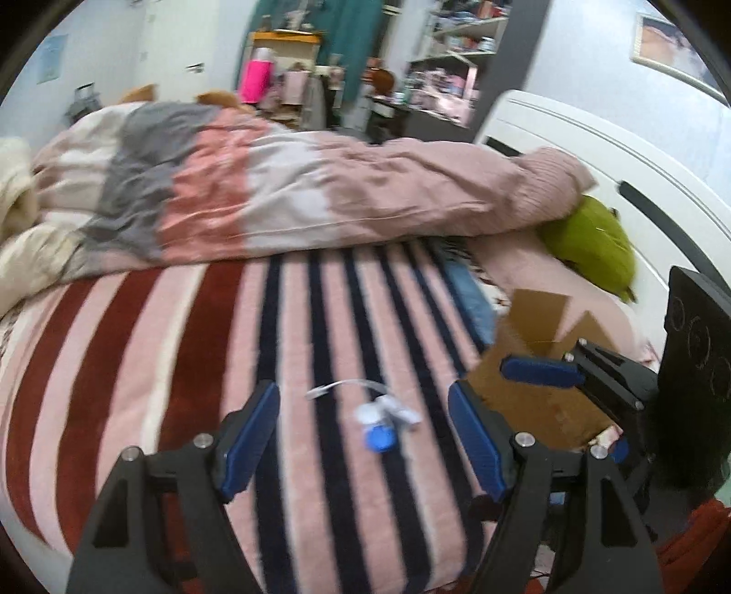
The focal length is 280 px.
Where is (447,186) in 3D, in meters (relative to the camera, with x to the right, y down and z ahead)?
(0.170, -0.250, 0.516)

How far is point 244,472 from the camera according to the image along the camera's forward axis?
73mm

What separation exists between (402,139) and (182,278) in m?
0.733

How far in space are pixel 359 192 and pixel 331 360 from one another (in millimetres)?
307

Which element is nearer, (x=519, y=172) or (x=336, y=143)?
(x=519, y=172)

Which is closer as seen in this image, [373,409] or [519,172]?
[373,409]

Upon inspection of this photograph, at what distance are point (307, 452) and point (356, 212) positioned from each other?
40.0cm

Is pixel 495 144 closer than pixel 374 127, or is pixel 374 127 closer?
pixel 495 144

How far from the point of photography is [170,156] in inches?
15.70

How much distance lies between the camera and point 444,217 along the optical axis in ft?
1.684

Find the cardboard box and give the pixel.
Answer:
(534, 389)

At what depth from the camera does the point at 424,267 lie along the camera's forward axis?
0.577 m

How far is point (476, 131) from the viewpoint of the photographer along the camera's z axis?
4.011ft

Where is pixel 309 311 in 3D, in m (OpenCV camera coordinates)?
(-0.082, 0.003, 0.409)

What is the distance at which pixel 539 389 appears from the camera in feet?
0.675

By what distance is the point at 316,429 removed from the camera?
286mm

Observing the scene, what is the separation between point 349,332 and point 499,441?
0.333 meters

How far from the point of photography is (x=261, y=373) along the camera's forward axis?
31.5 cm

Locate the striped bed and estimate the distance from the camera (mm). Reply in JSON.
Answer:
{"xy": [182, 365], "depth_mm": 285}
